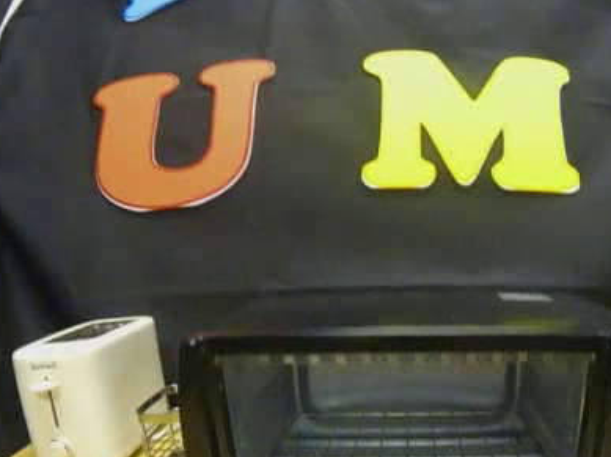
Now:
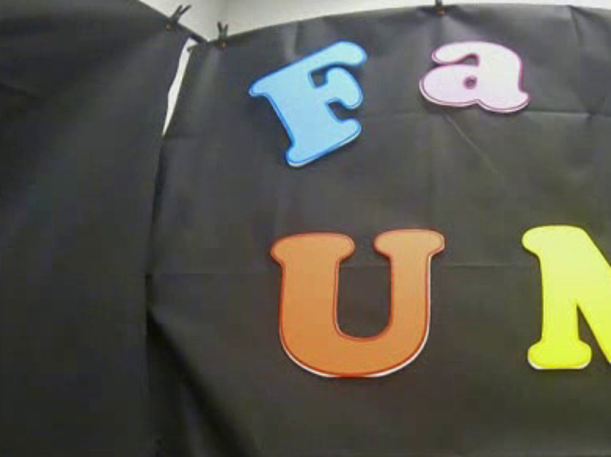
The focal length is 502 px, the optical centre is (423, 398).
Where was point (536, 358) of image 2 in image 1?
[370, 177]
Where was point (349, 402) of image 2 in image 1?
[165, 236]
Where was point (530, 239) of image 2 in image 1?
[372, 62]
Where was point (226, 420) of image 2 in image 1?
[45, 272]
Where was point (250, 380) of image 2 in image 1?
[68, 232]
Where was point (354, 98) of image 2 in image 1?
out of view
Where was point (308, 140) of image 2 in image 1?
out of view
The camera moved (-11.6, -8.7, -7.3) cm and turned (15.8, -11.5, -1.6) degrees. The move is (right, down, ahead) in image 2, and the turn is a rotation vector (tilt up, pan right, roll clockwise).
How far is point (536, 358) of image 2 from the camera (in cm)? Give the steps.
Match in image 1: (370, 177)
Lens distortion: too large to triangulate
Depth: about 81.1 cm
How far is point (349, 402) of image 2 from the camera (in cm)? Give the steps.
Match in image 1: (165, 236)
Lens distortion: too large to triangulate
Depth: about 83.2 cm
